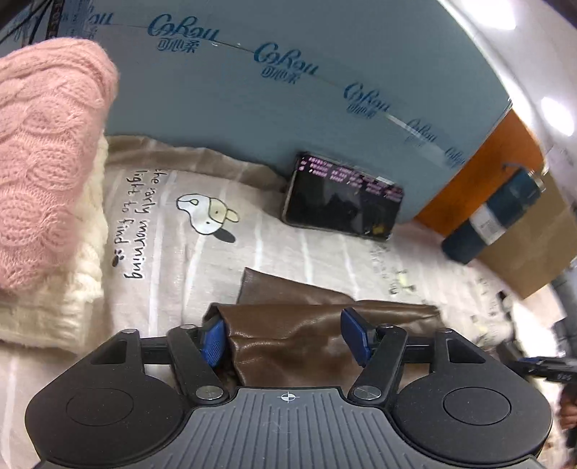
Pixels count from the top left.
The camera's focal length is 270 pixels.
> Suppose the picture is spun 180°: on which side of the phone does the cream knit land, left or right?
Right.
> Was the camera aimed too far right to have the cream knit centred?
Yes.
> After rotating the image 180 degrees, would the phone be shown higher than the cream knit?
No.
